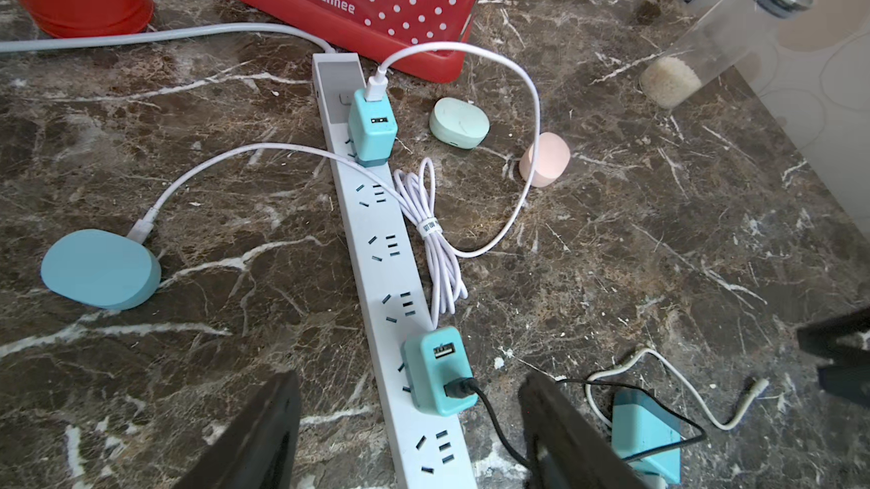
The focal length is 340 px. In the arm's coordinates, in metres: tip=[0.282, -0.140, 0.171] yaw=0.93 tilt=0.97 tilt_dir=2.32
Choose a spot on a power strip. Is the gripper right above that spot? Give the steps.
Power strip: at (383, 265)
Spot straight below the gripper: (347, 389)
Gap right in the picture ≈ 0.017 m
Gap up in the picture ≈ 0.075 m
Picture right, in the arm's axes = (cos(yaw), sin(yaw)) = (cos(0.93), sin(0.93)) = (0.598, 0.802)
Picture up, in the arm's axes = (-sin(yaw), cos(yaw)) = (-0.802, 0.598)
Move = gap right · picture right + gap up · picture up = 0.017 · (0.598, 0.802) + 0.075 · (-0.802, 0.598) = (-0.050, 0.058) m
Target = tip + move = (0.282, -0.140) + (-0.050, 0.058) = (0.232, -0.082) m
Length of the move = √((-0.050)² + 0.058²) = 0.077 m
Lined up (within 0.02 m)? 0.077 ≥ 0.02, so no
